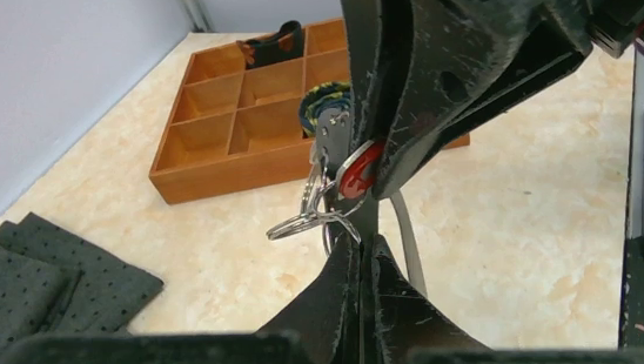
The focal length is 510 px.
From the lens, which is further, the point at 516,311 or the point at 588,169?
the point at 588,169

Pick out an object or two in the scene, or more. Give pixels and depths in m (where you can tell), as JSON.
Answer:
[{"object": "pale grey band", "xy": [411, 244]}, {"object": "tray", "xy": [210, 177], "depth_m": 0.565}, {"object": "keyring", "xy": [312, 220]}]

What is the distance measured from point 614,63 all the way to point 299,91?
38.6cm

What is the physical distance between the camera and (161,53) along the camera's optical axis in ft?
2.965

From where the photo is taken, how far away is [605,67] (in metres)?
0.558

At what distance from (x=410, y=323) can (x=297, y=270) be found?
40.1 cm

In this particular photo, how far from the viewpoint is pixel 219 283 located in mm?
493

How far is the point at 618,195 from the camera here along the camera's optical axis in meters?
0.435

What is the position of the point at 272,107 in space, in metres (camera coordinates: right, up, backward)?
(-0.057, 0.087, -0.604)

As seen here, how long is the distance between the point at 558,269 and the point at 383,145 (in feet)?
1.051

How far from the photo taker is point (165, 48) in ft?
2.988

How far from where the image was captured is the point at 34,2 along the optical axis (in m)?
0.710

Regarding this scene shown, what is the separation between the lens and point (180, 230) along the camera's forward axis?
0.560 meters

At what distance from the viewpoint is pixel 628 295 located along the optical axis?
36.9 cm

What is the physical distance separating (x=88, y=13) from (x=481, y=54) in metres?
0.823

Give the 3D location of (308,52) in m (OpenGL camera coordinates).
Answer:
(-0.017, 0.170, -0.671)

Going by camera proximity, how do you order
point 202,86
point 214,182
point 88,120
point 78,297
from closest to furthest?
point 78,297 → point 214,182 → point 202,86 → point 88,120

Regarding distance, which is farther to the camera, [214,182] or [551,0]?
[214,182]
